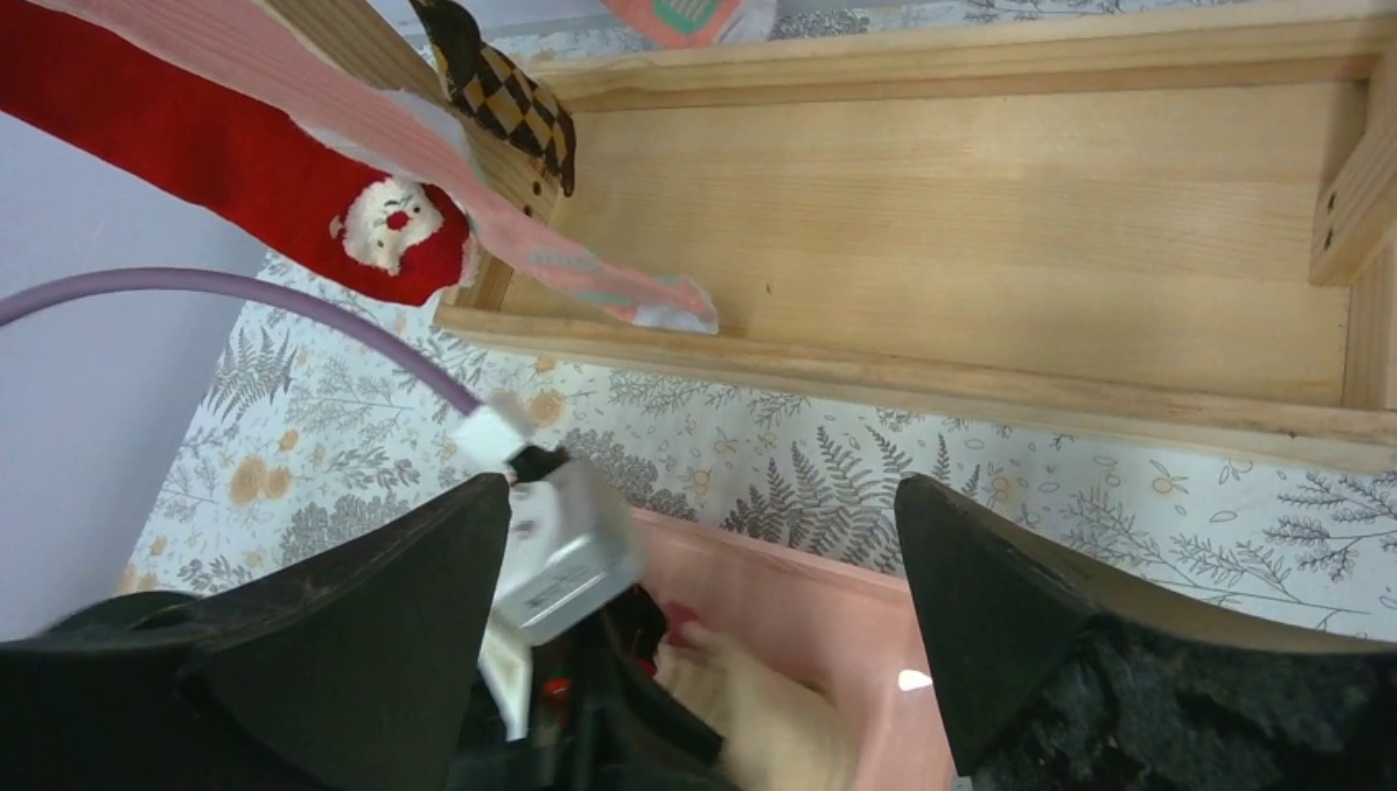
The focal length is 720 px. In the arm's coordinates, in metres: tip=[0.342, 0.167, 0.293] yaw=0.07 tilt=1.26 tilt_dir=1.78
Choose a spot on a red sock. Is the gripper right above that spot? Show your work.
Red sock: pixel (366, 226)
Where the gripper would land: (880, 588)
Error right in the image ≈ -0.204 m
Error up in the image ≈ 0.162 m
Image right, in the arm's axes = (cos(yaw), sin(yaw)) = (cos(0.07), sin(0.07)) = (0.998, 0.070)
Image up, in the arm's axes = (-sin(yaw), cos(yaw)) = (-0.070, 0.998)
Move = error right · image right + error up · image up = -0.204 · (0.998, 0.070) + 0.162 · (-0.070, 0.998) = (-0.215, 0.147) m
New position = tip + move = (0.342, 0.167) + (-0.215, 0.147) = (0.127, 0.314) m
Distance to move = √((-0.215)² + 0.147²) = 0.260 m
Lined up (within 0.02 m)? 0.260 ≥ 0.02, so no
